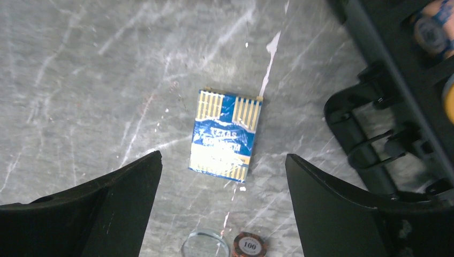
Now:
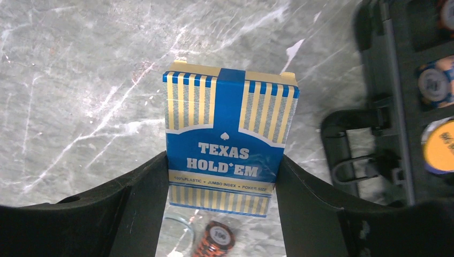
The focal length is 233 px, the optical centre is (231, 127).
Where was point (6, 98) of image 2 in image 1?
[56, 151]
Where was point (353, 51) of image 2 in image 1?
[337, 27]
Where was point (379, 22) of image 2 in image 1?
out of view
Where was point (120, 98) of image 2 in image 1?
[134, 130]
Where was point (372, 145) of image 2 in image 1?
[393, 120]
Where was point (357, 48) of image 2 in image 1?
[340, 23]
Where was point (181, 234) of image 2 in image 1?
[215, 249]
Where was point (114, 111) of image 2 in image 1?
[132, 143]
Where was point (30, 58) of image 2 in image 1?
[65, 115]
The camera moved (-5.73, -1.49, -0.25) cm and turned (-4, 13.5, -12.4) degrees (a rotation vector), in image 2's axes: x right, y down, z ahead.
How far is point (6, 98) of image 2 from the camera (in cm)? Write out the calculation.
Same point in image 1: (56, 151)
Lens distortion: small
Without the rotation = (56, 151) rotated by (4, -13.5, 12.4) degrees = (-50, 84)
Disparity in x = -50 - 6 = -56 px
Pixels from centre = -50 - 231 = -281 px
Depth = (focal length * move right - pixels from centre * move ahead) / disparity = (233 * (-5.73) - (-281) * (-0.25)) / (-56) = (-1335.09 - 70.25) / (-56) = -1405.34 / (-56) = 25.1 cm
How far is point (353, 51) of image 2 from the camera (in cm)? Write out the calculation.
Same point in image 1: (337, 27)
Lens distortion: small
Without the rotation = (337, 27) rotated by (4, -13.5, 12.4) degrees = (298, 35)
Disparity in x = 298 - 353 = -55 px
Pixels from centre = 298 - 231 = 67 px
Depth = (focal length * move right - pixels from centre * move ahead) / disparity = (233 * (-5.73) - 67 * (-0.25)) / (-55) = (-1335.09 - (-16.75)) / (-55) = -1318.34 / (-55) = 24.0 cm
